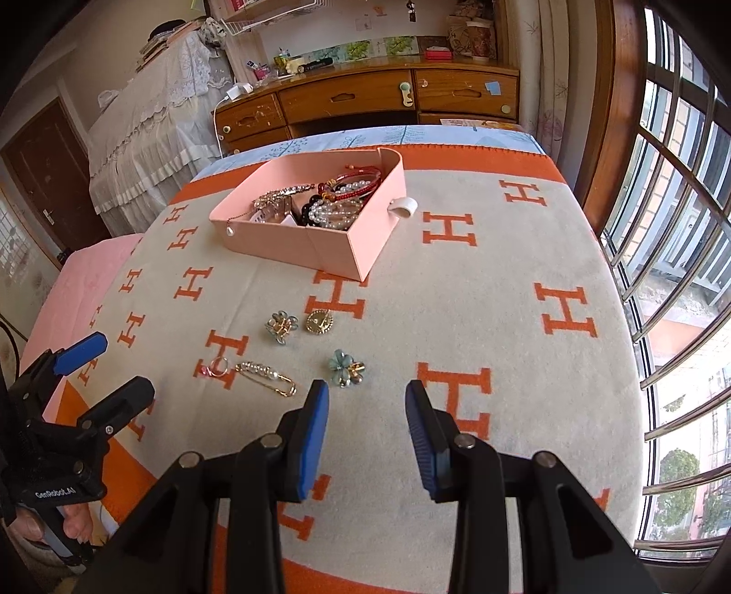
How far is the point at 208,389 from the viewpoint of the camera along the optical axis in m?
0.184

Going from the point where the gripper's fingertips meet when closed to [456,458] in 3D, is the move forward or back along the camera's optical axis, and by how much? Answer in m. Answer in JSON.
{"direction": "back", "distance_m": 0.060}

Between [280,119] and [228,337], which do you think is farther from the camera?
[280,119]

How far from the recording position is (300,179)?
0.308 m

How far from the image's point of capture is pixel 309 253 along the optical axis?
8.30 inches

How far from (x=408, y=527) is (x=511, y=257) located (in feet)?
0.663

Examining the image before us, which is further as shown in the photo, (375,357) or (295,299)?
(295,299)

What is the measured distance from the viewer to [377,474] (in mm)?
136

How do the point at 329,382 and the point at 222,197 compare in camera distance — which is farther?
the point at 222,197

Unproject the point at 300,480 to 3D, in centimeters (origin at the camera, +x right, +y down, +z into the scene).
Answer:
(-1.7, 4.3, 6.2)

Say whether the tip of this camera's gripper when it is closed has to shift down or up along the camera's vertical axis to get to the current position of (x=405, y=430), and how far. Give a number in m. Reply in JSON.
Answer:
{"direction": "down", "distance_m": 0.028}

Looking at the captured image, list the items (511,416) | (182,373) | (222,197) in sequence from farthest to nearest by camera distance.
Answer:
(222,197) > (182,373) > (511,416)

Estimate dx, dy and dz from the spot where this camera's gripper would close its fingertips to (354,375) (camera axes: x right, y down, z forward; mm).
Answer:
(-9, 0, 37)

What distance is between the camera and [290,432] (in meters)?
0.082

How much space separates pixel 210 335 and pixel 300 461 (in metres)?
0.185

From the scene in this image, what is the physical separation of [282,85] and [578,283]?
1073 millimetres

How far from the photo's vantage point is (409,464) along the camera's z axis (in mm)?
136

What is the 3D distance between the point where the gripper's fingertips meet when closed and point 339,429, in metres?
0.043

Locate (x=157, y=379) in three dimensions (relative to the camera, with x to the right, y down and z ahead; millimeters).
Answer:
(-190, 58, 198)

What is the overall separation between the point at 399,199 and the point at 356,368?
13.8 cm

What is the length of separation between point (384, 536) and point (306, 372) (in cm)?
11.4

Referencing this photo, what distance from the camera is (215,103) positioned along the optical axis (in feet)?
2.889

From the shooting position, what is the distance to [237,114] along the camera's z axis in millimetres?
820

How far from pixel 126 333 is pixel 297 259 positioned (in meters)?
0.242

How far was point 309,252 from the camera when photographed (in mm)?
211

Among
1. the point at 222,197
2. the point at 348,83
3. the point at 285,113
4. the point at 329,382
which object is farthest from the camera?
the point at 285,113

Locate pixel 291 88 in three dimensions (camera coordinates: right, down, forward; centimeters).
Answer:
(-26.7, -80.6, 72.7)
